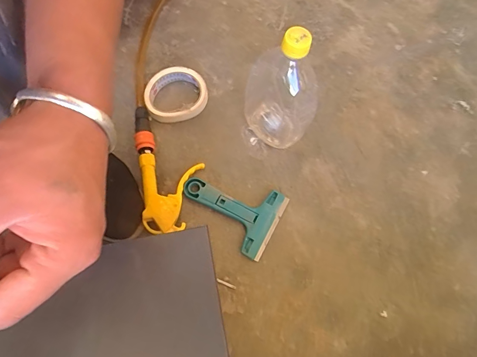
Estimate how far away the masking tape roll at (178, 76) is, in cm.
55.6
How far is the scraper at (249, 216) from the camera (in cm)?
50.0
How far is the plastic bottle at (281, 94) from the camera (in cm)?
45.8
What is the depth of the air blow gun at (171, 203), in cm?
51.1
